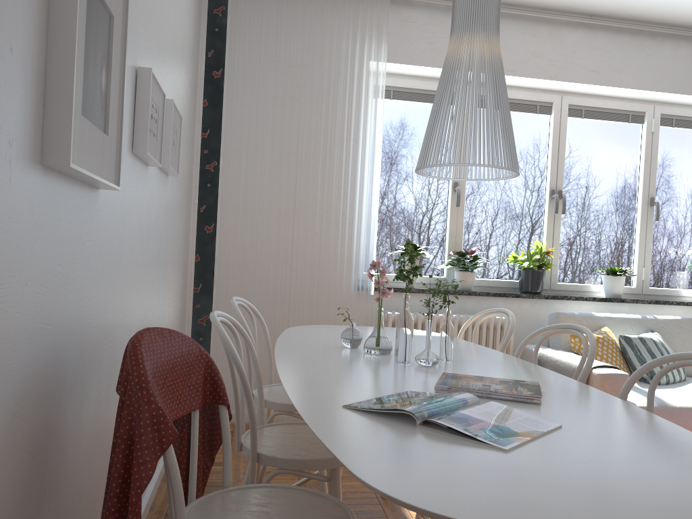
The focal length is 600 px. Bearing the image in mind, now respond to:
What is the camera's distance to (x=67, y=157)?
3.66 ft

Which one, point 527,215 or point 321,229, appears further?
point 527,215

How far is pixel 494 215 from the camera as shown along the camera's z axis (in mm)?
4450

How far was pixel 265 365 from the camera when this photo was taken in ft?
12.7

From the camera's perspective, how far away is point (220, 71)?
3.87 m

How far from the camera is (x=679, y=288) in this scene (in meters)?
4.70

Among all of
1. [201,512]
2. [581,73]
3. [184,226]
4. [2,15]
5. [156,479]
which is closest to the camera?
[2,15]

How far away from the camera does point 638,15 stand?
13.6 feet

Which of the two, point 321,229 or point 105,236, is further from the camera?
point 321,229

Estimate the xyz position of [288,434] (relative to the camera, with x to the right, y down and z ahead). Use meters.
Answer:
(-0.19, 0.55, 2.02)

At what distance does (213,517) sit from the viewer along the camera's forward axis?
1354 millimetres

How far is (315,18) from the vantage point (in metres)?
3.88

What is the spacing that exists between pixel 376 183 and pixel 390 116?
647mm

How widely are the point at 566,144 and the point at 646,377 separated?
6.06 ft

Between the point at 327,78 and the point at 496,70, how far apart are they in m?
2.43

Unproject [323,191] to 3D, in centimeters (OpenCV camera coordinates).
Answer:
(-15, -51, 391)

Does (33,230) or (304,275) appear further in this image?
(304,275)

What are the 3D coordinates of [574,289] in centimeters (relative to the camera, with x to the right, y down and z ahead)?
(173, 15, 452)

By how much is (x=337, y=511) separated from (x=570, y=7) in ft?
12.7

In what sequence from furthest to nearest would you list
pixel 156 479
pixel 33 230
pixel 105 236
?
pixel 156 479
pixel 105 236
pixel 33 230

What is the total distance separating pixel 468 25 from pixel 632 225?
354 centimetres

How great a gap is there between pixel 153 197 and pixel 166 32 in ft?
2.28

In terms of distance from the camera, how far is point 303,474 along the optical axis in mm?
1774
